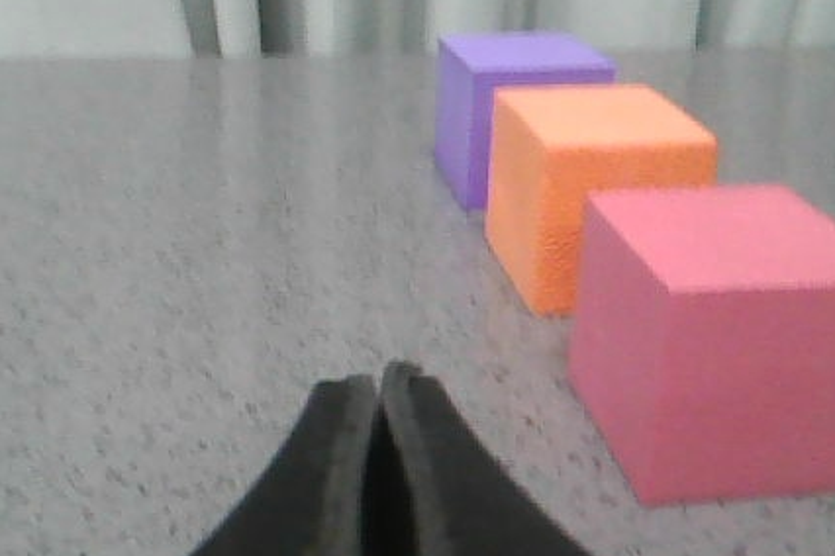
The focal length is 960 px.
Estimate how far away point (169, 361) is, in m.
0.30
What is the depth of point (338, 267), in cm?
36.0
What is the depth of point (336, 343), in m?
0.31
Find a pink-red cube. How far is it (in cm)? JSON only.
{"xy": [739, 322], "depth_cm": 22.4}
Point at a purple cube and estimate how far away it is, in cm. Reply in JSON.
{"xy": [479, 65], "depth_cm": 39.7}
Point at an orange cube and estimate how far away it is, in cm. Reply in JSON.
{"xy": [565, 143], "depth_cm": 30.6}
